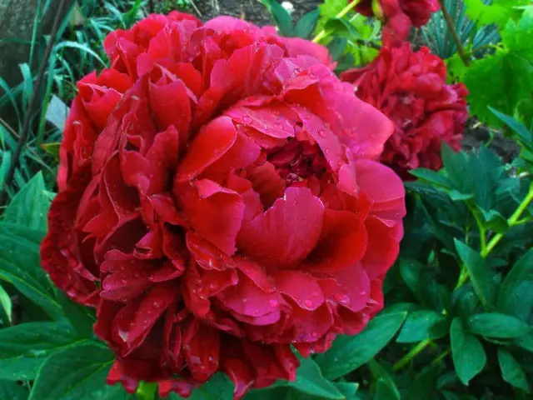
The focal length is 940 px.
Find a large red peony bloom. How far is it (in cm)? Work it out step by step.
Pixel: (413, 105)
Endpoints: (385, 48), (441, 165)
Span in pixels = √((441 − 385)² + (165 − 48)²) = 130 px
Actual span ≈ 9.7 cm
Distance from the camera = focal length × actual span ÷ span in pixels = 940 × 9.7 ÷ 130 = 70.1 cm
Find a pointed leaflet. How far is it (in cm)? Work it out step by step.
Pixel: (359, 346)
Endpoints: (322, 372), (406, 313)
Span in pixels = √((406 − 322)² + (372 − 313)²) = 103 px
Actual span ≈ 6.4 cm
Distance from the camera = focal length × actual span ÷ span in pixels = 940 × 6.4 ÷ 103 = 58.4 cm
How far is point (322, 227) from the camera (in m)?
0.460
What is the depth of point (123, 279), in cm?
43.7
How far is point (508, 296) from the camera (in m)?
0.666
